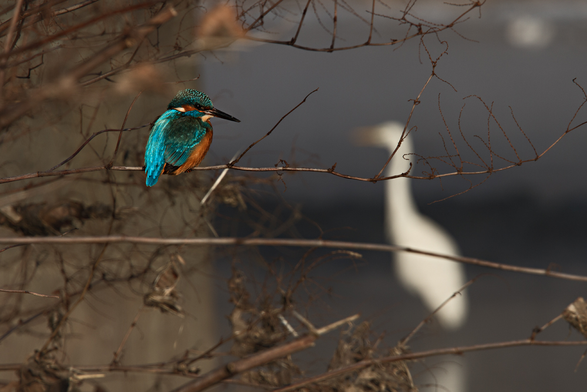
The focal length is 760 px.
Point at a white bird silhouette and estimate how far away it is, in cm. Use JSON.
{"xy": [419, 236], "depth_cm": 261.4}
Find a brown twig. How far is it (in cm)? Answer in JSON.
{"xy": [270, 131], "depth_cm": 71.3}
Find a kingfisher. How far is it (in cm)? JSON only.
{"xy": [181, 134], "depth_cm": 79.1}
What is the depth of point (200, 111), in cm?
84.3
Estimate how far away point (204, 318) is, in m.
2.26
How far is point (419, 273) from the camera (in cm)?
280.2
